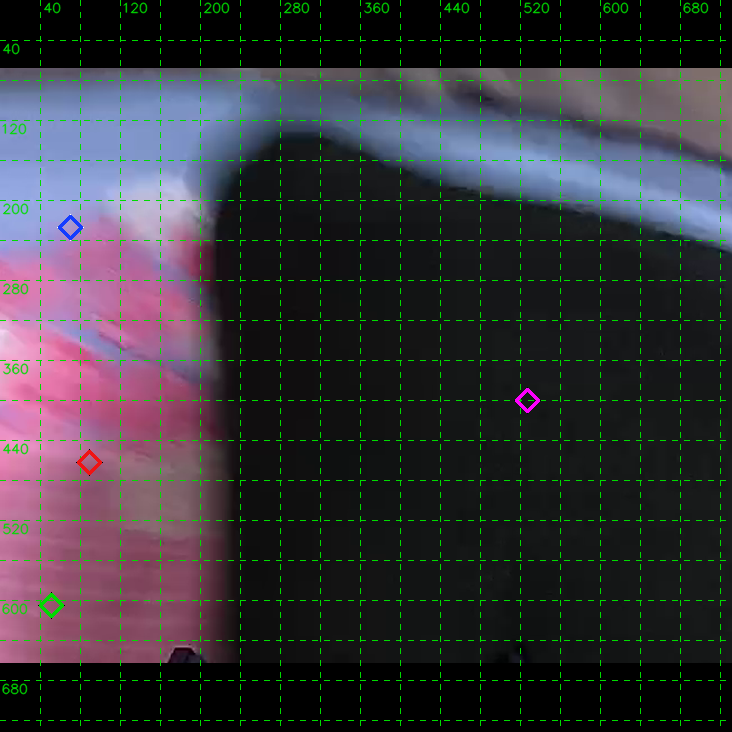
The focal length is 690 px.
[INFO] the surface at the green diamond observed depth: 6 inches
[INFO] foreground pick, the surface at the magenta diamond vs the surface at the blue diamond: the surface at the magenta diamond
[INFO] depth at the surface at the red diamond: 7 inches
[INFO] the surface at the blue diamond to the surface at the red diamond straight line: 4 inches
